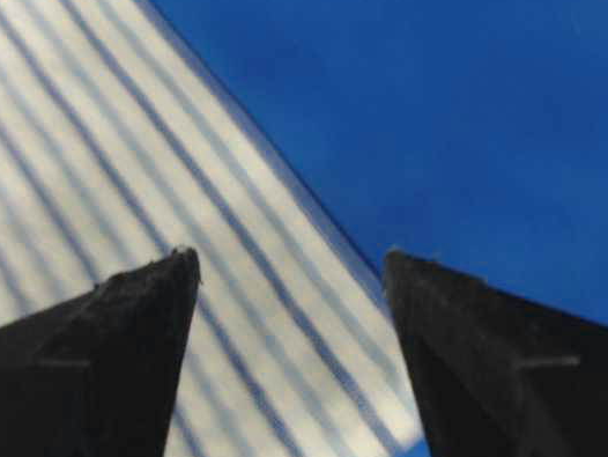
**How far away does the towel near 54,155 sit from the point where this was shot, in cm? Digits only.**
30.4

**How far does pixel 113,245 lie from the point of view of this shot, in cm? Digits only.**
28.8

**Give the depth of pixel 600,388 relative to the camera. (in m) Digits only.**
0.083

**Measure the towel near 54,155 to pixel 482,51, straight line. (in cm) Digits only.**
18.3

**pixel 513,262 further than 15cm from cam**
Yes.

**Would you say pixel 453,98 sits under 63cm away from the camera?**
Yes.

